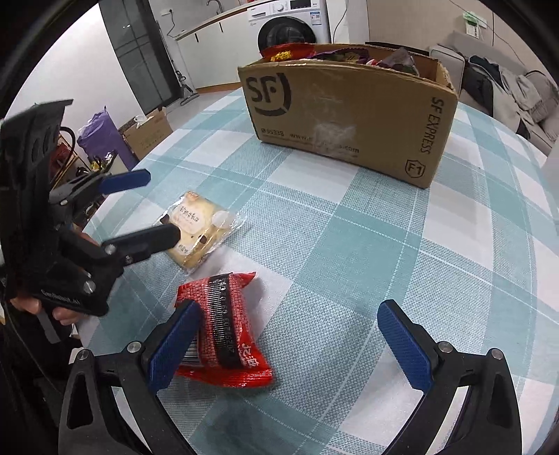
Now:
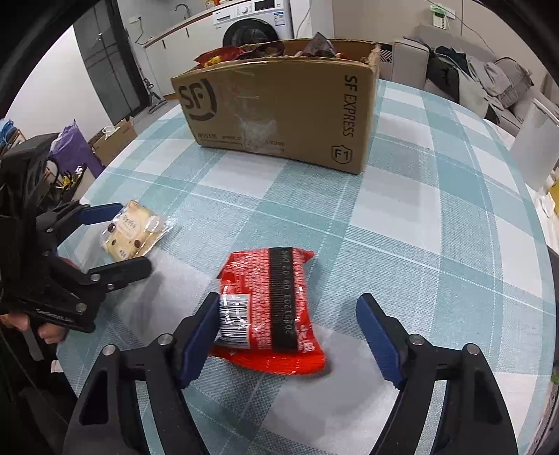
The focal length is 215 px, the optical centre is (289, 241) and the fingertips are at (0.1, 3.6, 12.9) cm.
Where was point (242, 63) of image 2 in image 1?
[328, 65]
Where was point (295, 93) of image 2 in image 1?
[381, 104]
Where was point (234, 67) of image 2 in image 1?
[320, 67]
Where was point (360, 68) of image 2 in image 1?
[447, 93]
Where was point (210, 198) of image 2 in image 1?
[282, 198]
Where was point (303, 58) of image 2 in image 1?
[394, 72]
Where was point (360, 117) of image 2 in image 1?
[439, 137]
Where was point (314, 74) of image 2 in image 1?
[403, 90]
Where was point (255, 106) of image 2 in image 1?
[336, 109]
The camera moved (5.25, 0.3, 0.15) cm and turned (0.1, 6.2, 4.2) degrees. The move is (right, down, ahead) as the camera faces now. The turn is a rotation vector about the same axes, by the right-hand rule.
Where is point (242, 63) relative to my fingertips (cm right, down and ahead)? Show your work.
Match in image 1: (328, 65)
Lens distortion: too large to triangulate
Depth: about 14.7 cm
Right of the camera: about -4.4 cm
Down from the camera: about -16.7 cm
From the fingertips = (right, down, depth) - fingertips = (-4.4, -16.7, 14.7) - (0.1, 3.6, 12.9) = (-4.5, -20.3, 1.8) cm
Is that point where the fingertips would close? no
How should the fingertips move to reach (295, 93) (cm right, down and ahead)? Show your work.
Match in image 1: (381, 104)
Lens distortion: too large to triangulate
Depth: about 16.1 cm
Right of the camera: about 0.6 cm
Down from the camera: about -13.4 cm
From the fingertips = (right, down, depth) - fingertips = (0.6, -13.4, 16.1) - (0.1, 3.6, 12.9) = (0.5, -17.0, 3.2) cm
Is that point where the fingertips would close? no
